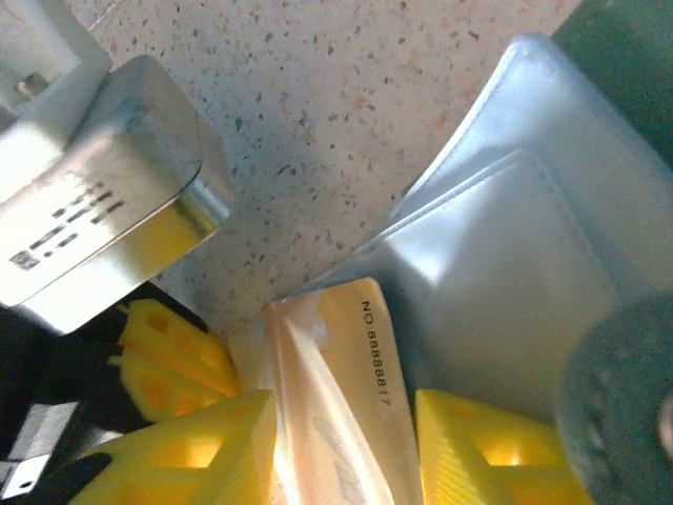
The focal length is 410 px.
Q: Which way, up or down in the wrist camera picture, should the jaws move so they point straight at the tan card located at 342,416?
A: Down
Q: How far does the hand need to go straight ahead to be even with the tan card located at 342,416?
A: 0.8 cm
